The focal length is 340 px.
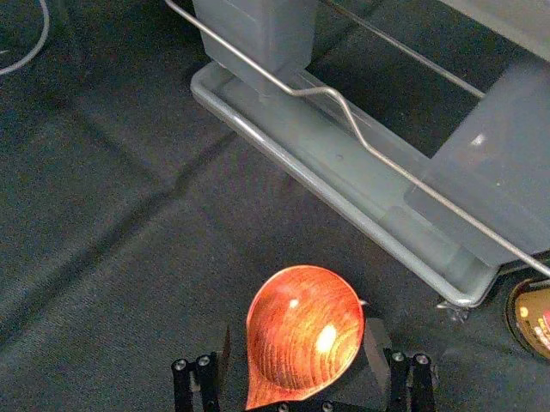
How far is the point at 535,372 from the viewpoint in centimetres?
19.2

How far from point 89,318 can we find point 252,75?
0.175m

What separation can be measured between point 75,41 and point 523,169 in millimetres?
318

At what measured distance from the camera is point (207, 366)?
13.2 cm

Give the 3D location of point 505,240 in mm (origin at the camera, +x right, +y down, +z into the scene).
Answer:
(92, 14, 134)

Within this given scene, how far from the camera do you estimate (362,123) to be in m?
0.236

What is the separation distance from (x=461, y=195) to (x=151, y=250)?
0.178 metres

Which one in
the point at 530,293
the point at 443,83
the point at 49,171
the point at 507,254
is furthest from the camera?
the point at 443,83

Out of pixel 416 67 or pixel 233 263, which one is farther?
pixel 416 67

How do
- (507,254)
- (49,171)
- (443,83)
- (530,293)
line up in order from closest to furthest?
(507,254), (530,293), (49,171), (443,83)

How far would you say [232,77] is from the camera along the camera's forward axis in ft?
0.820

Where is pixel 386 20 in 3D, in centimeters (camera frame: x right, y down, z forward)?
(9.6, -16.1, 28.9)

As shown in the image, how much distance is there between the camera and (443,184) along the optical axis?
0.150 metres

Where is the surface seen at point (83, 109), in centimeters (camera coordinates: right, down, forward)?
(-14.3, -7.3, 25.1)

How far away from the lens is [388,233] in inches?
8.24

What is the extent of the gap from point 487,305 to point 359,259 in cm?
8.0

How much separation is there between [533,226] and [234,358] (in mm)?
163

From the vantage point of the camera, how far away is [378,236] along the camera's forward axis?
0.203 meters

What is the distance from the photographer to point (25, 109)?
0.823 ft

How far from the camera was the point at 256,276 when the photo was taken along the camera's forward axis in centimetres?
21.1

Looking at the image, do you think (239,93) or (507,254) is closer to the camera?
(507,254)

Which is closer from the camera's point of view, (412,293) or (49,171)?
(412,293)

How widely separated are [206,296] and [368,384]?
0.349 feet
